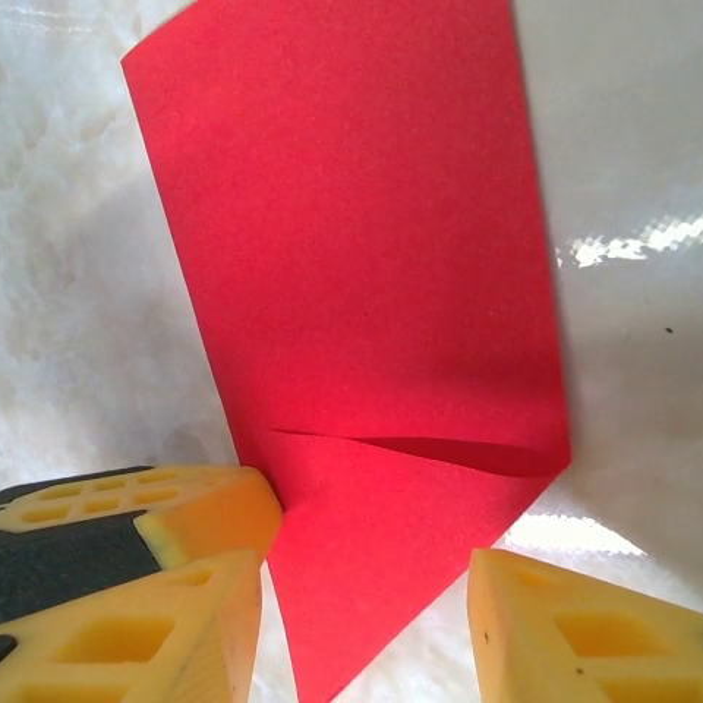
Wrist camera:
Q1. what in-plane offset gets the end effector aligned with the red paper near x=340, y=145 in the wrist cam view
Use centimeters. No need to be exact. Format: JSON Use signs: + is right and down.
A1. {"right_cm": 0, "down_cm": -6}

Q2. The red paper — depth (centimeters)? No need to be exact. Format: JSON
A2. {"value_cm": 11}

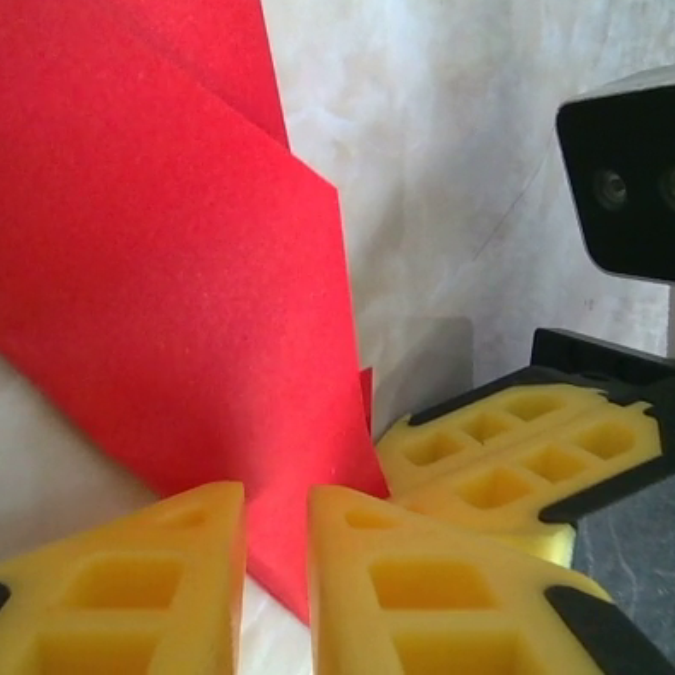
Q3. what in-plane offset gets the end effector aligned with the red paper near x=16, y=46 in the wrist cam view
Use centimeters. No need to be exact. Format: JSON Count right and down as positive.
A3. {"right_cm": -3, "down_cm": -6}

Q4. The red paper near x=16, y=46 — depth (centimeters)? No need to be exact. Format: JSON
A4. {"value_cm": 7}

